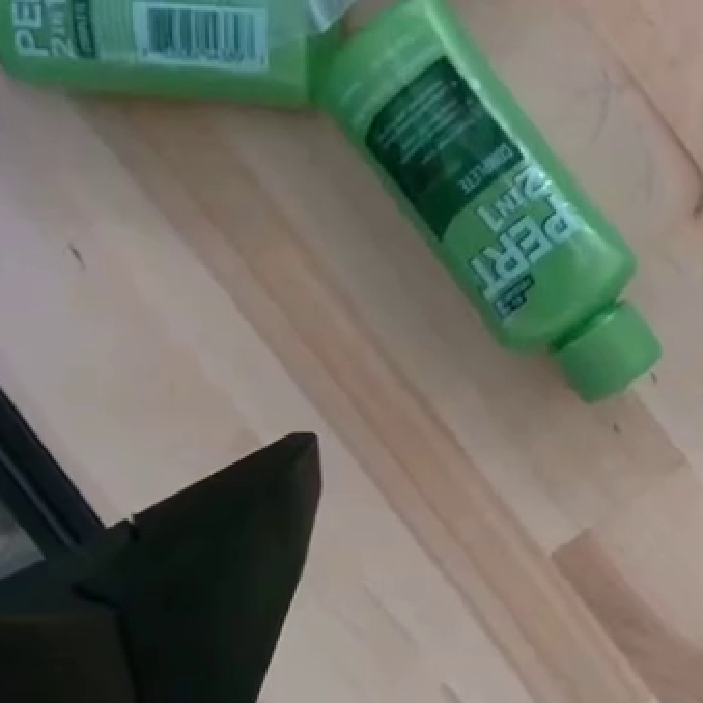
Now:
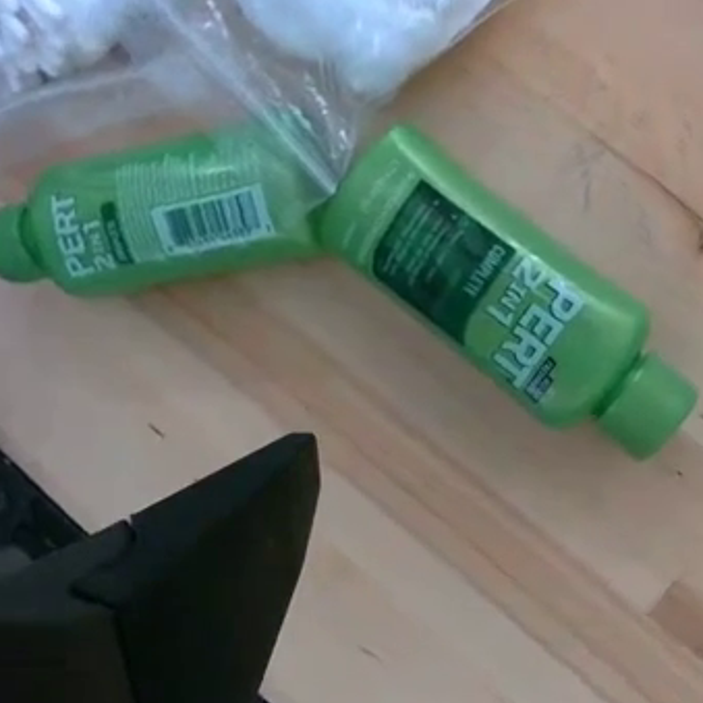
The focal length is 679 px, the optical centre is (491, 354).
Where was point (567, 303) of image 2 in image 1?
[561, 224]
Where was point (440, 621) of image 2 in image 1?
[340, 520]
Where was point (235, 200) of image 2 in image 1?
[233, 18]
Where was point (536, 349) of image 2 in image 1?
[517, 263]
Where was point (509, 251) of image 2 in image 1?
[516, 155]
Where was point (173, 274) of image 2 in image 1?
[138, 85]
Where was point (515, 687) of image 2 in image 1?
[400, 601]
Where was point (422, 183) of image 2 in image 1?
[443, 59]
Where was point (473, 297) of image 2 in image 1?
[467, 193]
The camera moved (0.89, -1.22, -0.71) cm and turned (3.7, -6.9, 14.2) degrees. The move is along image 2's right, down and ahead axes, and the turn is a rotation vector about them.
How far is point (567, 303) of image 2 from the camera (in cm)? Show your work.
Match in image 1: (561, 224)
Lens distortion: small
Corrected for the turn = (561, 224) rotated by (-3.7, 6.9, -14.2) degrees = (614, 243)
Parallax in y = 243 − 303 = -60 px
Pixels from centre = 243 − 354 = -111 px
Depth = (focal length × move down − pixels from centre × move ahead) / parallax = (679 × (-1.22) − (-111) × (-0.71)) / (-60) = (-828.38 − 78.81) / (-60) = -907.19 / (-60) = 15.1 cm
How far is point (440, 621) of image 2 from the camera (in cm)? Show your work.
Match in image 1: (340, 520)
Lens distortion: small
Corrected for the turn = (340, 520) rotated by (-3.7, 6.9, -14.2) degrees = (472, 586)
Parallax in y = 586 − 621 = -35 px
Pixels from centre = 586 − 354 = 232 px
Depth = (focal length × move down − pixels from centre × move ahead) / parallax = (679 × (-1.22) − 232 × (-0.71)) / (-35) = (-828.38 − (-164.72)) / (-35) = -663.66 / (-35) = 19.0 cm
